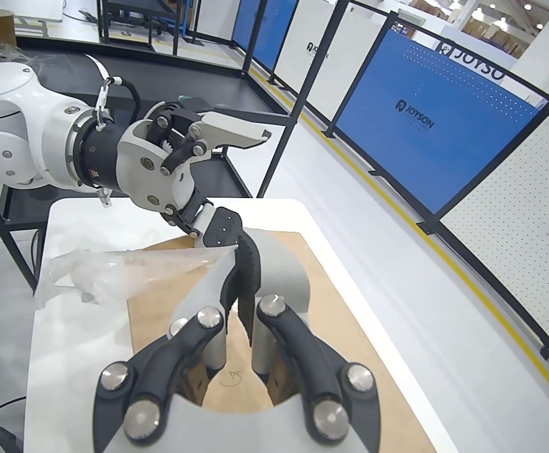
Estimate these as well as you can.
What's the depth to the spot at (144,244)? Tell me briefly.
Approximately 45 cm.
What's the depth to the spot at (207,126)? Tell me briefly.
Approximately 17 cm.
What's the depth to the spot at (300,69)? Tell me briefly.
Approximately 290 cm.
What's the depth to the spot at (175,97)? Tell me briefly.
Approximately 58 cm.
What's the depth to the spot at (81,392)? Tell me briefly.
Approximately 28 cm.
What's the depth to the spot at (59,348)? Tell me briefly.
Approximately 30 cm.
